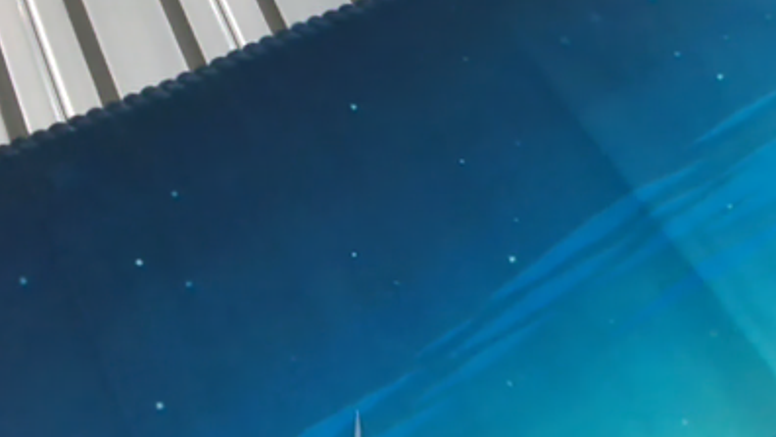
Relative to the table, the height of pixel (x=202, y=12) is 0.000m.
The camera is 0.330m above the table.
